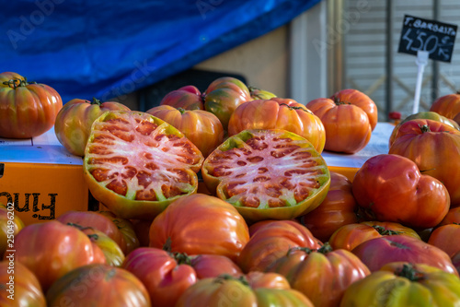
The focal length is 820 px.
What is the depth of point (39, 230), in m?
0.632
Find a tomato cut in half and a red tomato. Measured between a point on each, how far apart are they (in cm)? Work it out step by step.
Tomato cut in half: pixel (268, 174), depth ≈ 83.6 cm
Red tomato: pixel (242, 292), depth ≈ 56.4 cm
Gap in the image plane ≈ 8.0 cm
Depth gap = 83.6 − 56.4 = 27.2 cm
Distance = √(gap in the image plane² + depth gap²) = √(8.0² + 27.2²) = 28.4 cm
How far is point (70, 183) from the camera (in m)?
0.890
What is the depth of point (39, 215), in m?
0.884
